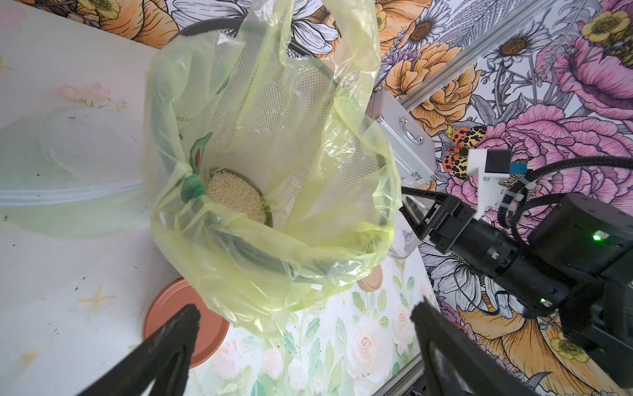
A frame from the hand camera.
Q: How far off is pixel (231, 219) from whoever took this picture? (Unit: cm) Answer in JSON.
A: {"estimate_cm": 12.6}
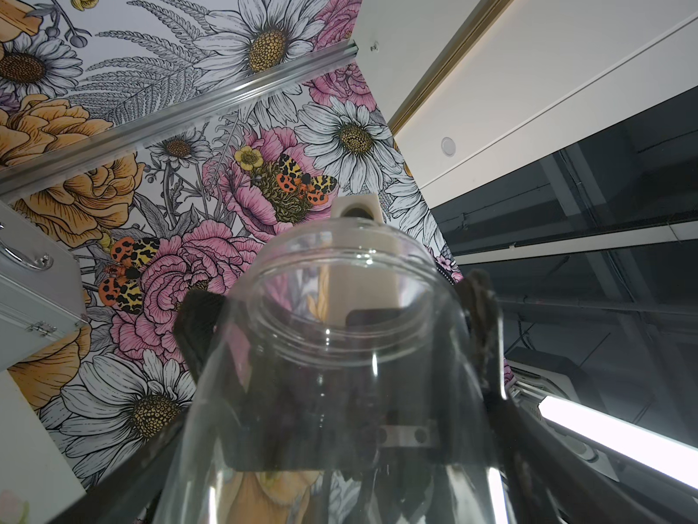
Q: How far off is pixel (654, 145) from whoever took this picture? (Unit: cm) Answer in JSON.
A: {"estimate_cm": 183.2}
